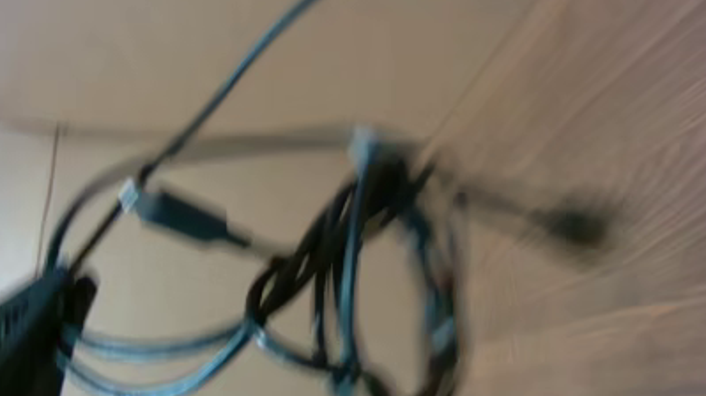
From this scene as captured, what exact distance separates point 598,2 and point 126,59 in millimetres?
577

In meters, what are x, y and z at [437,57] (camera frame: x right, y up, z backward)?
(0.118, 0.195, -0.813)

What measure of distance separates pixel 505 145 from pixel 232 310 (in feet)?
1.673

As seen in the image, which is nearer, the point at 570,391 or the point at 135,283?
the point at 570,391

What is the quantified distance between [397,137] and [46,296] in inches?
34.41

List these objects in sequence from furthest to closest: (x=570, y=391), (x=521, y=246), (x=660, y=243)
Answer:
(x=521, y=246)
(x=570, y=391)
(x=660, y=243)

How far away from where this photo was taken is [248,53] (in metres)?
0.772

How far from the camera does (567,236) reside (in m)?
0.634

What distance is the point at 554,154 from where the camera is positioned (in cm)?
66.0

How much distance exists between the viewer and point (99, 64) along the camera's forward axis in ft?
2.547

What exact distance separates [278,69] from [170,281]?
1.306ft

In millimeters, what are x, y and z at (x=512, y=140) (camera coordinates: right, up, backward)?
(206, 74, -756)

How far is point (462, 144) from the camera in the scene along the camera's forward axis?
2.974ft

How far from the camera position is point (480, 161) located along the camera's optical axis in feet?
2.786

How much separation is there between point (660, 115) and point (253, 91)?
0.556m

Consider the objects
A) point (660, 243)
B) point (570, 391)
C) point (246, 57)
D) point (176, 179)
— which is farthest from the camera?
point (176, 179)

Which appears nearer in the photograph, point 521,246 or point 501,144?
point 521,246

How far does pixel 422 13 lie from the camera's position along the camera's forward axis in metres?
0.718

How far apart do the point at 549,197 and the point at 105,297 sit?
2.280 feet

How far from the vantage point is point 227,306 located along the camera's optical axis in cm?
94.9

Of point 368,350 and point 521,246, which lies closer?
point 521,246

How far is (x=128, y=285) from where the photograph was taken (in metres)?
0.927

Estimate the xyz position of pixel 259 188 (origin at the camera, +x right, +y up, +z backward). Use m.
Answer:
(-0.168, 0.017, -1.027)
